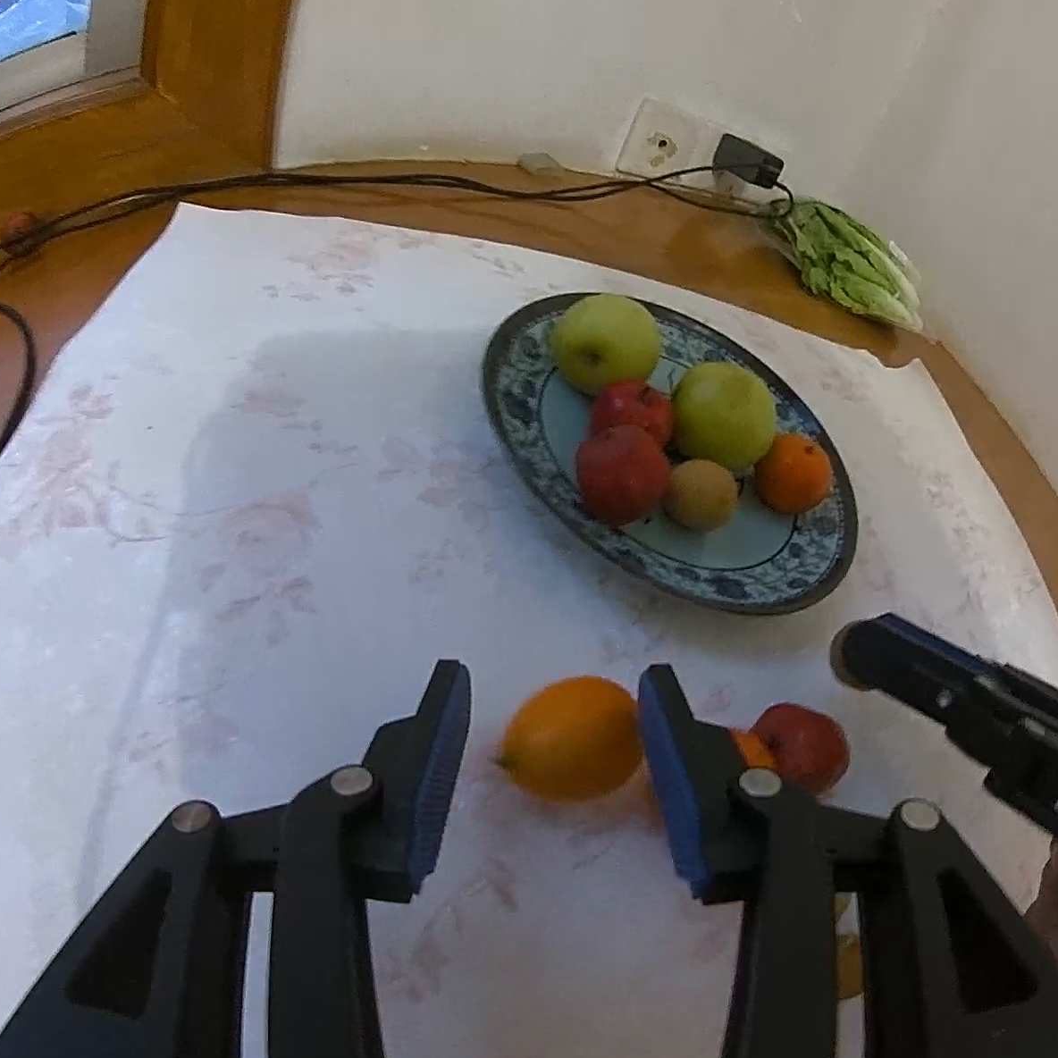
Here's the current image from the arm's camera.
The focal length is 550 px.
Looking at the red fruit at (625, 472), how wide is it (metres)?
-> 0.030 metres
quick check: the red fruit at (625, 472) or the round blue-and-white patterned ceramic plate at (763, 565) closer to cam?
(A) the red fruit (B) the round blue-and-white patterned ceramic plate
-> A
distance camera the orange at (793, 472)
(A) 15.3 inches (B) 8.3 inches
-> B
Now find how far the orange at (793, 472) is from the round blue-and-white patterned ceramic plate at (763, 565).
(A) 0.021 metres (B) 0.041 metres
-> B
